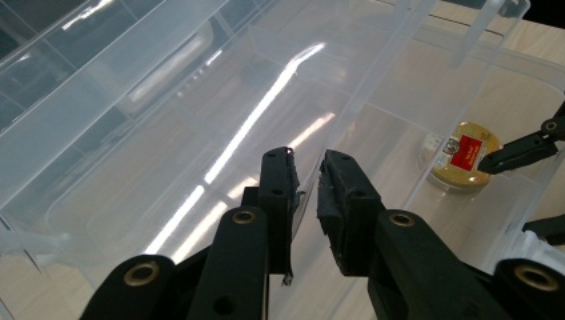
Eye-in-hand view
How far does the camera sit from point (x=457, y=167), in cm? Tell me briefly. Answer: Roughly 26.5cm.
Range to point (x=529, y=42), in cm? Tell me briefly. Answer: Maybe 35.4cm.
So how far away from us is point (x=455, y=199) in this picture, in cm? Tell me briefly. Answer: 26.4cm or so.
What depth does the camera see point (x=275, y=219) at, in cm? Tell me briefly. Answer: About 7.8cm from the camera.
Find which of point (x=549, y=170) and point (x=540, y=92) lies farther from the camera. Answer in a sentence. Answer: I'd go with point (x=540, y=92).
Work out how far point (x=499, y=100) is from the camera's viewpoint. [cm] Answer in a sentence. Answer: Point (x=499, y=100) sits about 32.2cm away.
